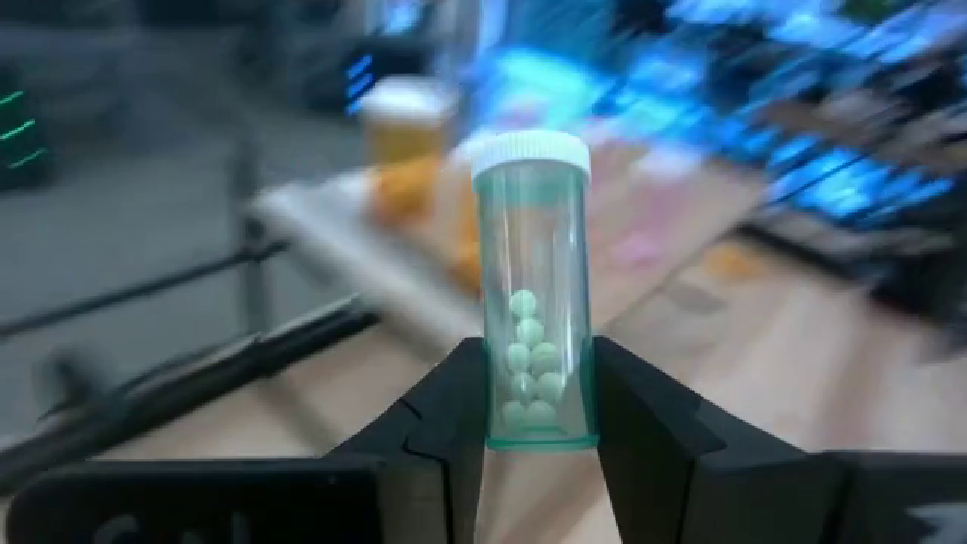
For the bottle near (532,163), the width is 2 cm.
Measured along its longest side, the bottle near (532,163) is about 6 cm.
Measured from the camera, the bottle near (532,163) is 10 cm away.
